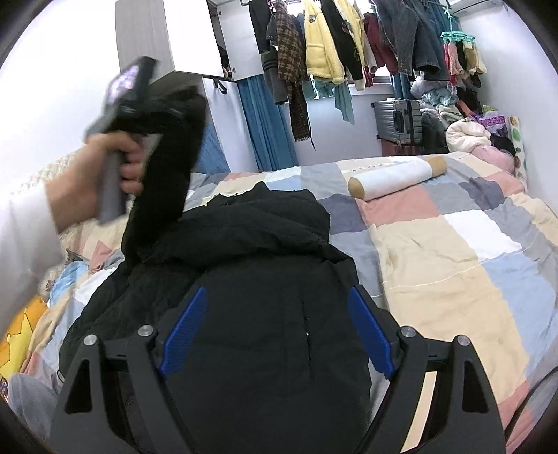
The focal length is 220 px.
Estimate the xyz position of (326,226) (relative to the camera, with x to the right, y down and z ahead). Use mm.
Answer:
(102, -7, 427)

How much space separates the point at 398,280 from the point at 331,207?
298 mm

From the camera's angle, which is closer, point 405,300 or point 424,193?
point 405,300

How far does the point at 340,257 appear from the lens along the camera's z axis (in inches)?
12.66

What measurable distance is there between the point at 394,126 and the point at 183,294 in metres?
1.985

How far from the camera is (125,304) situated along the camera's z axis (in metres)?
0.332

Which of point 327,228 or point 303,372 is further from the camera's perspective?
point 327,228

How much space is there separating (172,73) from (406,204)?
4.671 feet

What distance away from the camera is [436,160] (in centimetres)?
57.5

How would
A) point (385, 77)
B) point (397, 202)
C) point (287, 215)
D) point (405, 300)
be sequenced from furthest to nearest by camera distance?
point (385, 77)
point (397, 202)
point (287, 215)
point (405, 300)

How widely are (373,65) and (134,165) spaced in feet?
5.604

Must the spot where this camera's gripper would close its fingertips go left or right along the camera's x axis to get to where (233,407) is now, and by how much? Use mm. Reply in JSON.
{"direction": "left", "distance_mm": 44}

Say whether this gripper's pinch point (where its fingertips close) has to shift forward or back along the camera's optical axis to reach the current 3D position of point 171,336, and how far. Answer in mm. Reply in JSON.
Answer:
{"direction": "back", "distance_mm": 59}

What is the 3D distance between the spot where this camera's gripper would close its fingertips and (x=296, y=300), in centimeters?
17.3

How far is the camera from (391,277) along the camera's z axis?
29.9cm

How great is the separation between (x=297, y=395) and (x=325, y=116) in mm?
2390

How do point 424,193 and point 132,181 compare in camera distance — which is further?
point 424,193

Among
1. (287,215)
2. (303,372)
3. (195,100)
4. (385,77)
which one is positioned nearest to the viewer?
(303,372)

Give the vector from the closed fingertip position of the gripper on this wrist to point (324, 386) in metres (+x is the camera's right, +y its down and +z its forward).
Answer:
(0.046, 0.115, 0.035)

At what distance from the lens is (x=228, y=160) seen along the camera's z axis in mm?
1657

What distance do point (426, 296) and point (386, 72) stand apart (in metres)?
2.437

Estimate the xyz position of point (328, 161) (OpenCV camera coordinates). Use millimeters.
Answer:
(597, -780, 2325)

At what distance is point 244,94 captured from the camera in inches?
75.22

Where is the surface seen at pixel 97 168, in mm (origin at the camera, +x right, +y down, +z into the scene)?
(-189, -65, 161)

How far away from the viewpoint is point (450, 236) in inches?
13.55

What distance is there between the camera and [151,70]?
0.587ft

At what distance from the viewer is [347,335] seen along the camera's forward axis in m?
0.208
